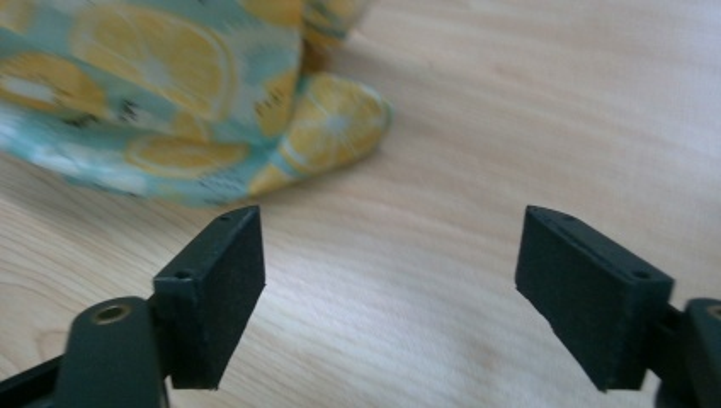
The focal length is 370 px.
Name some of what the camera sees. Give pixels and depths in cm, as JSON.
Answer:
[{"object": "cloth", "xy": [332, 128], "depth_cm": 16.7}]

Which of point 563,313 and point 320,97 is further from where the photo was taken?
point 320,97

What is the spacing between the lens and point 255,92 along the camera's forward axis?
0.511 ft

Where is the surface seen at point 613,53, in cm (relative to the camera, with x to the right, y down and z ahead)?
(14.1, -8.4, 20.4)

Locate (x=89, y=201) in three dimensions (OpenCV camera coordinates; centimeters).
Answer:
(-13.6, -0.1, 18.4)

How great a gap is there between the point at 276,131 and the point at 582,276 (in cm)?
13.1

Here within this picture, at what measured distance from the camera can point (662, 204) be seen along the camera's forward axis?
0.15m

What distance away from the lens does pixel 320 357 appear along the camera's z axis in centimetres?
13.7

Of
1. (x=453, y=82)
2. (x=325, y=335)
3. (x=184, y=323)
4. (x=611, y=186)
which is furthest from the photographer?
(x=453, y=82)

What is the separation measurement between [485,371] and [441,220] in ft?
0.20

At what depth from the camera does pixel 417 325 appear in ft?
0.46

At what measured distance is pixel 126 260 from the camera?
165mm

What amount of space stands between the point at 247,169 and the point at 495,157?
4.55 inches

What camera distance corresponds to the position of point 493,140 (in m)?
0.18

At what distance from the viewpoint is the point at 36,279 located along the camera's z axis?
0.538 ft

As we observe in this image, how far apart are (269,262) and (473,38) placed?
0.18 m

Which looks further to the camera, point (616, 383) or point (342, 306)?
point (342, 306)

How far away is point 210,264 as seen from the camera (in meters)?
0.07
